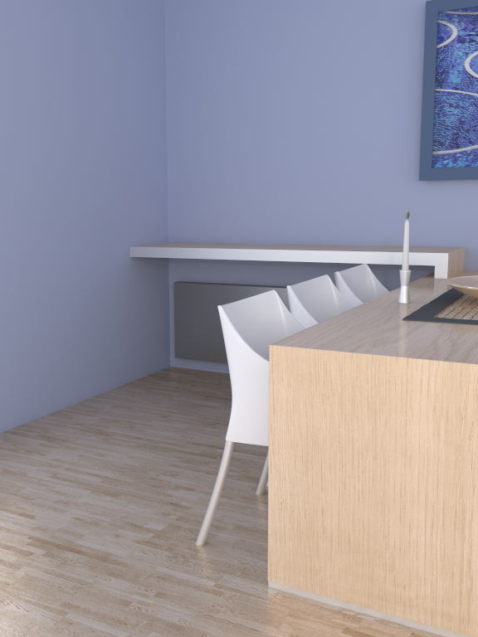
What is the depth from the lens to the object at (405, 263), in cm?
274.3
